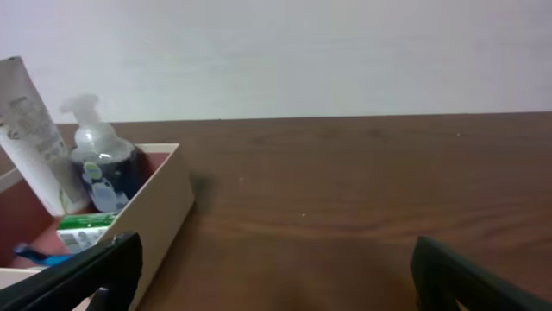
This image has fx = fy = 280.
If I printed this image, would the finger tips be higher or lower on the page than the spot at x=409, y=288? higher
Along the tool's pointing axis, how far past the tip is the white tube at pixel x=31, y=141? 21.0 centimeters
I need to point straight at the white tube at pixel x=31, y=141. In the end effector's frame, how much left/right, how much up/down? 26.8 centimeters to the left; 4.3 centimeters down
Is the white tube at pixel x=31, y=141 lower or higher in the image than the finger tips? higher
